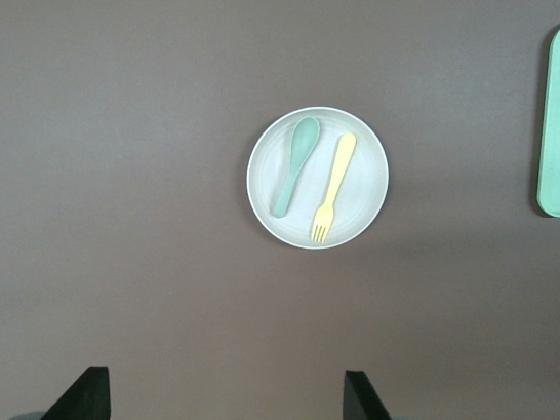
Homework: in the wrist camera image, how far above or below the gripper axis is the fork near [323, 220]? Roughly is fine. up by 6 cm
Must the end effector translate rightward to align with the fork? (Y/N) Y
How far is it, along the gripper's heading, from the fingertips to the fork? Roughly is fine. 43 cm
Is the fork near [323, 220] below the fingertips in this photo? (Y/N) N
